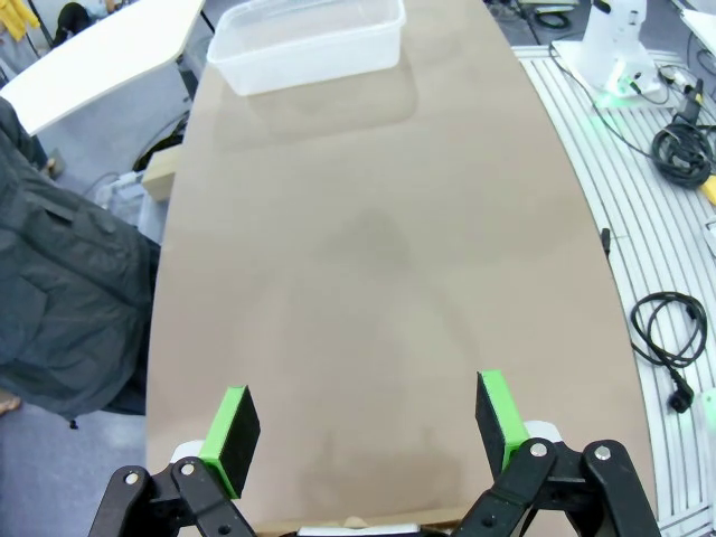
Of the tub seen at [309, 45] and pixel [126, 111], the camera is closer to the tub seen at [309, 45].
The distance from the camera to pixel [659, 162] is 24 inches.
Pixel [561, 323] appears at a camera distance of 17 inches.
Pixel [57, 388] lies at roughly 21 inches from the camera.
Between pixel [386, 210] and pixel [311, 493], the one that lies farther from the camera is pixel [386, 210].
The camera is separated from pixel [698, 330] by 20 inches.
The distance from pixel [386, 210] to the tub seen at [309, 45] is 12 inches.
